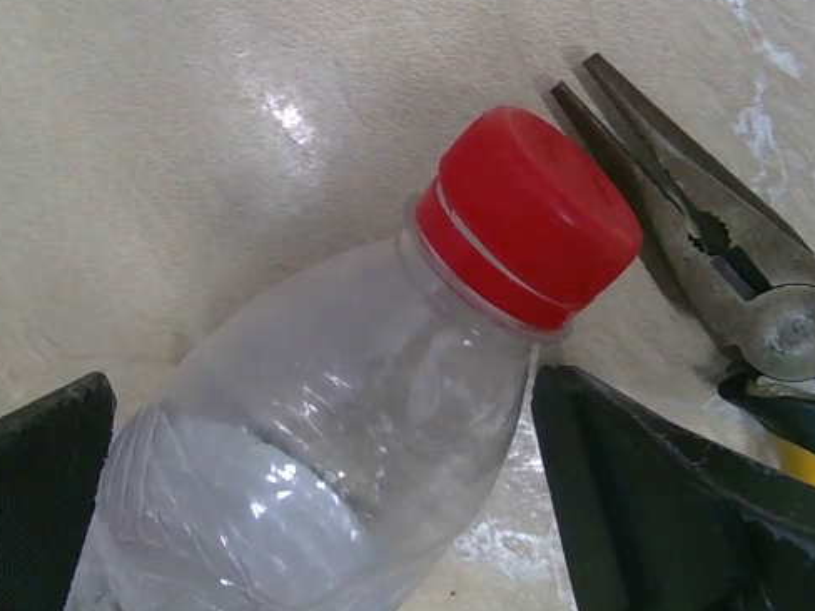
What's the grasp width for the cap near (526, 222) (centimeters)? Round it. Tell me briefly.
Side to side, the width of the cap near (526, 222) is about 3 cm.
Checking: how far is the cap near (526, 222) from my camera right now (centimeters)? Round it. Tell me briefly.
From the viewpoint of this photo, the cap near (526, 222) is 10 cm away.
